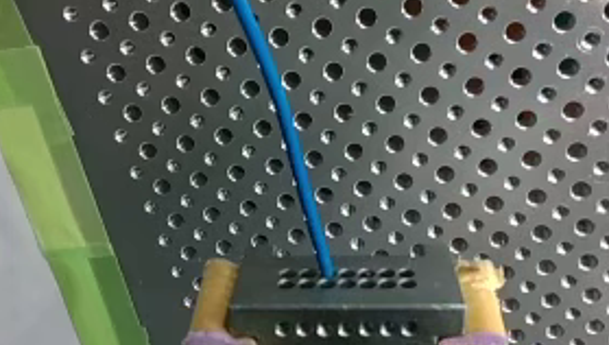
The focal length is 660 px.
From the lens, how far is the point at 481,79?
0.292 m

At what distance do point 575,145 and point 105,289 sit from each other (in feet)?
0.843

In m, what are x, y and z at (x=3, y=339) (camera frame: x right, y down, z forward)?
(-0.179, 0.100, 0.401)

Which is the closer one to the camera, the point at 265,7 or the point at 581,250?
the point at 265,7

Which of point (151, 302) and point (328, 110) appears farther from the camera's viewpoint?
point (151, 302)

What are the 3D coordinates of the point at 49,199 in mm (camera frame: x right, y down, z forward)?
(-132, 14, 350)

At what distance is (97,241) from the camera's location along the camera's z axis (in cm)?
35.6

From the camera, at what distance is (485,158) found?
0.303 metres

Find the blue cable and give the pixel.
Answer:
[273,94]

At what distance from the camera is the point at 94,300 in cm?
37.5

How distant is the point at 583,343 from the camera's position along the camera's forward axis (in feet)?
1.110

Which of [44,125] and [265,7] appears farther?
[44,125]

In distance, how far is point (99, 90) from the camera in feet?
1.044

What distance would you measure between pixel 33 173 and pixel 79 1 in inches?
3.77

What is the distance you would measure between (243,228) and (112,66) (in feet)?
0.328

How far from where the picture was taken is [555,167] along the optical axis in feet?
0.981

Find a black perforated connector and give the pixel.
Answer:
(345, 308)

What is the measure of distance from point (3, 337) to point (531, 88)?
33.0 cm

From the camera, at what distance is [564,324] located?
1.098 feet
